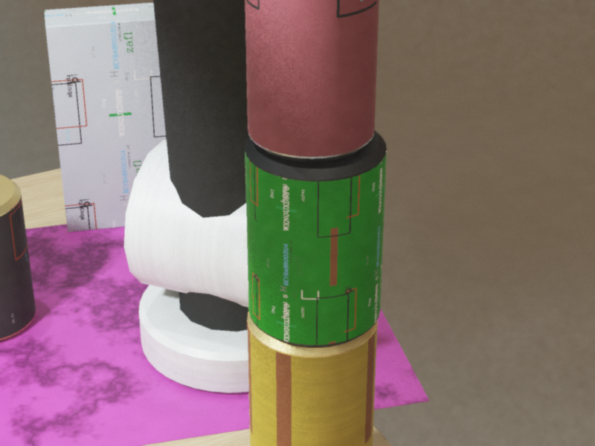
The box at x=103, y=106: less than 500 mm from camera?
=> Nope.
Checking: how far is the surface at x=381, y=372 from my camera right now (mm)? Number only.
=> 900
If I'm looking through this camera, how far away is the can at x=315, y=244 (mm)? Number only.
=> 644
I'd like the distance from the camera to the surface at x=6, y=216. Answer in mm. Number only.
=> 888
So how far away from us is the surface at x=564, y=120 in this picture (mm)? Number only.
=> 2827
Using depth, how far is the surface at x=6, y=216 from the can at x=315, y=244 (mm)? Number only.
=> 326
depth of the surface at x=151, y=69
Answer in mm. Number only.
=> 1010
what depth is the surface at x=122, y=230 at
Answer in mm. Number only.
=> 1072
